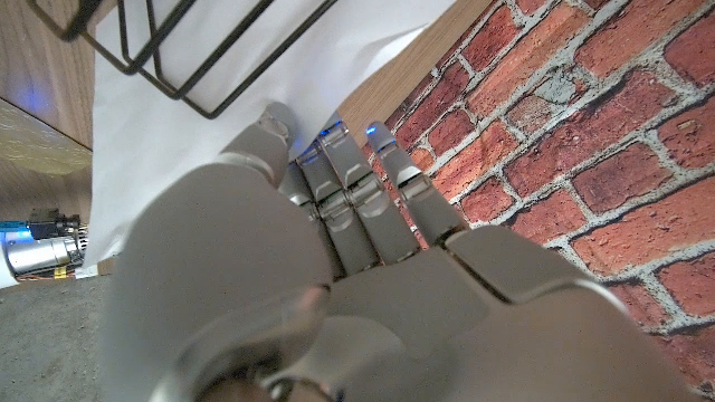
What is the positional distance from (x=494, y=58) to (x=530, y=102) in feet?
0.31

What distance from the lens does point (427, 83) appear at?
519 millimetres

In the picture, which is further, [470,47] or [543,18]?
[470,47]

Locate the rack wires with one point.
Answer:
[207,109]

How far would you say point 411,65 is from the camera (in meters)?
0.47

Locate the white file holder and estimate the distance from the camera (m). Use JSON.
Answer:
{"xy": [168, 156], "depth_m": 0.148}

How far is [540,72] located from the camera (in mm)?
382

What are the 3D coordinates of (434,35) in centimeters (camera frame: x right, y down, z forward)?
(14.4, -27.8, 43.6)

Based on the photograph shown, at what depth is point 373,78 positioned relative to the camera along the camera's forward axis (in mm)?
467

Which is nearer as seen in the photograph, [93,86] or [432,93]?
[93,86]

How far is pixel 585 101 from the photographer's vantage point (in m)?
0.34

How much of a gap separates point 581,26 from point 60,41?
60.8 cm

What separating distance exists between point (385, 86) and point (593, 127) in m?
0.33

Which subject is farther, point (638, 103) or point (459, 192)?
point (459, 192)

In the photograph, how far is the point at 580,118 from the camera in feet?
1.16

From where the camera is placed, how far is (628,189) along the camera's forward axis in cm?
32.6

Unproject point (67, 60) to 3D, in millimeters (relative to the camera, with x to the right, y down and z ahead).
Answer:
(-276, -131, 241)

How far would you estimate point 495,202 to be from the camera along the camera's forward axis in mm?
443

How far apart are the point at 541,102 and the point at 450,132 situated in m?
0.14
